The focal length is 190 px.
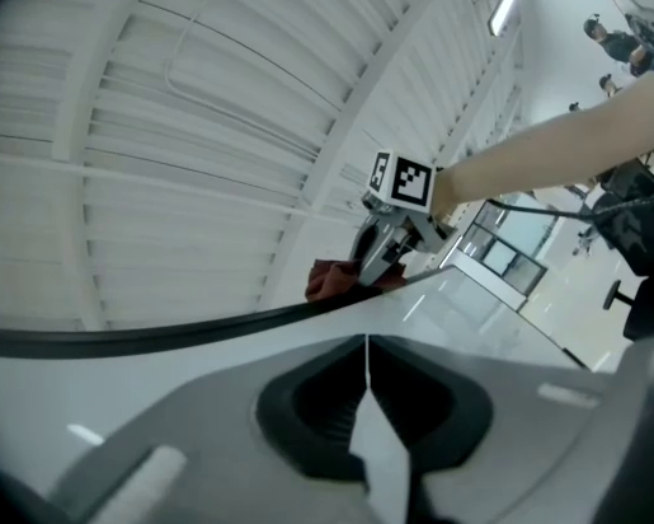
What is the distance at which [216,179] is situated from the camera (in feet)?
3.40

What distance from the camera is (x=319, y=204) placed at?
4.421 ft

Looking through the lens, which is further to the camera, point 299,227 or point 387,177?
point 299,227

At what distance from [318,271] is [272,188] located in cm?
119.4

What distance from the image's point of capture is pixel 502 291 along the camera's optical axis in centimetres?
313.2

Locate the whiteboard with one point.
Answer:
(20, 389)

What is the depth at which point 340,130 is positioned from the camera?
1.10 m

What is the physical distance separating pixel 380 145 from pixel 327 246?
1088 millimetres

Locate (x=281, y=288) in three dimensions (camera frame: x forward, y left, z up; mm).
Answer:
(1755, 416, -238)

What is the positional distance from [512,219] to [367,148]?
383.0 centimetres

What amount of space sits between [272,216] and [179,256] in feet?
2.34

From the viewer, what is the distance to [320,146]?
1238 mm

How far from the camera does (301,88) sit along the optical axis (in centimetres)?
90.7

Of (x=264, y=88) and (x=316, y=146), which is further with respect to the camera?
(x=316, y=146)

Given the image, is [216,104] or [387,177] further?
[216,104]

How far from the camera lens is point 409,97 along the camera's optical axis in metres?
1.21

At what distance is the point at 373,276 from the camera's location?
0.782ft

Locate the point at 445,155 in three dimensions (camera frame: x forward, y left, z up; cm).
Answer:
(192.6, -147.4, 134.7)
